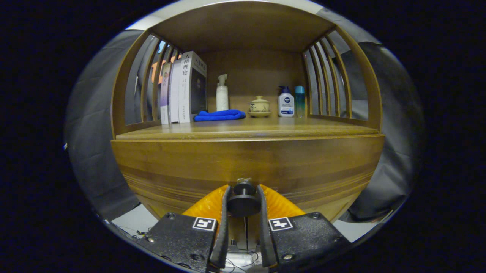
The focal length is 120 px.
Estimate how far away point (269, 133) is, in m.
0.13
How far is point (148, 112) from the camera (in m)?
0.26
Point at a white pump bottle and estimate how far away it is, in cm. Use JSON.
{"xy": [222, 95], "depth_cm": 40.9}
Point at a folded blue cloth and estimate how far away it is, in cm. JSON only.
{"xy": [219, 115], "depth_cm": 33.1}
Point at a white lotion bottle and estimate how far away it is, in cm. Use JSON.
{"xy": [286, 102], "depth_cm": 42.3}
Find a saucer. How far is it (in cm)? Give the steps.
Location: (259, 115)
Edges: (249, 114), (269, 114)
Apparent span = 269 - 249 = 20 px
True span ≈ 6.7 cm
Distance = focal length * true span / apparent span = 120 * 6.7 / 20 = 40.2 cm
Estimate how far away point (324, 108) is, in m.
0.34
